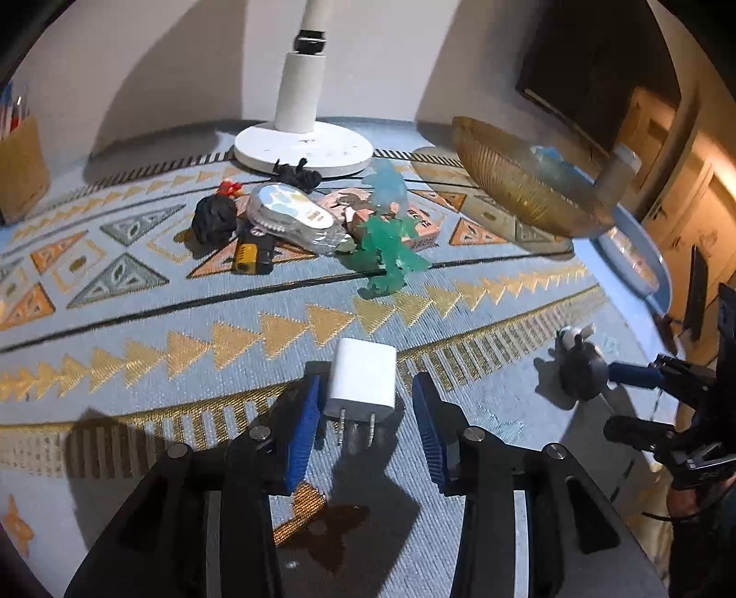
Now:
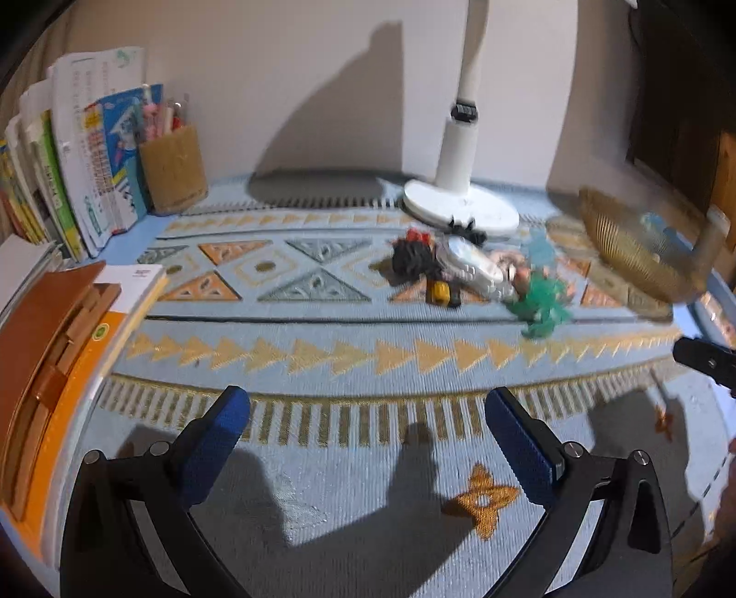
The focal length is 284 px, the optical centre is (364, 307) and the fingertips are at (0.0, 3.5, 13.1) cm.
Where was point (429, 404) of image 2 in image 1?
[228, 409]
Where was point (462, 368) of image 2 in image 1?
[270, 353]
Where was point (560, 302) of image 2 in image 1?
[411, 246]
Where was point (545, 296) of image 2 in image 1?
[388, 240]
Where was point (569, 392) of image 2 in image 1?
[431, 362]
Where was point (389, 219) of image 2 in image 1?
[212, 174]
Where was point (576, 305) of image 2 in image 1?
[442, 245]
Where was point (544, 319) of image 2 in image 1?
[389, 269]
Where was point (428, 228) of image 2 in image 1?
[252, 178]
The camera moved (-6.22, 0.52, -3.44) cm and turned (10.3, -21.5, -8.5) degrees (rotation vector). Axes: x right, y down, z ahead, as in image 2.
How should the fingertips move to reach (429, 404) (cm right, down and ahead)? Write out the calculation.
Same point in image 1: (228, 409)
Lens distortion: too large to triangulate
Depth by eye ≈ 15.1 cm
Right of the camera ≈ 3.6 cm
Down from the camera ≈ 5.5 cm
Offset = (right, down, depth) - fingertips = (3.6, 5.5, 15.1) - (0.0, 3.5, 13.1) = (3.6, 2.0, 2.0) cm
Between the fingers? no
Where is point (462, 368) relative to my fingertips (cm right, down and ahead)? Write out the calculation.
Same point in image 1: (270, 353)
Lens distortion: too large to triangulate
Depth by eye ≈ 17.0 cm
Right of the camera ≈ 6.2 cm
Down from the camera ≈ 3.9 cm
Offset = (right, down, depth) - fingertips = (6.2, 3.9, 17.0) - (0.0, 3.5, 13.1) = (6.2, 0.4, 3.9) cm
Between the fingers? no
